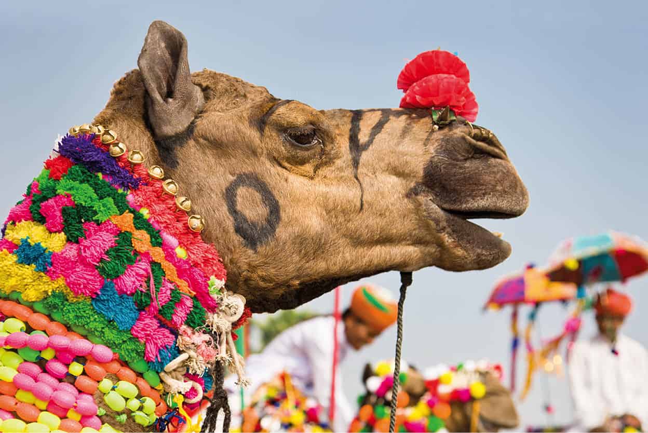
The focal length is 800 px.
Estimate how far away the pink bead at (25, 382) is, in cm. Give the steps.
Opposite edges: (13, 377), (33, 386)
True span ≈ 7.6 cm
Apparent span = √((33 − 13)² + (386 − 377)²) = 22 px
Depth = focal length × true span / apparent span = 800 × 7.6 / 22 = 276.4 cm
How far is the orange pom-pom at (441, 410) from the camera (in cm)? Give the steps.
Opposite edges: (431, 410), (450, 410)
True span ≈ 20.0 cm
Apparent span = 450 − 431 = 19 px
Depth = focal length × true span / apparent span = 800 × 20.0 / 19 = 842.1 cm
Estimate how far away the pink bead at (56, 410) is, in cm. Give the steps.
Opposite edges: (48, 404), (67, 414)
True span ≈ 7.4 cm
Apparent span = √((67 − 48)² + (414 − 404)²) = 21 px
Depth = focal length × true span / apparent span = 800 × 7.4 / 21 = 281.9 cm
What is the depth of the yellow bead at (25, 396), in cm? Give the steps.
Opposite edges: (15, 394), (36, 399)
True span ≈ 7.2 cm
Apparent span = √((36 − 15)² + (399 − 394)²) = 22 px
Depth = focal length × true span / apparent span = 800 × 7.2 / 22 = 261.8 cm
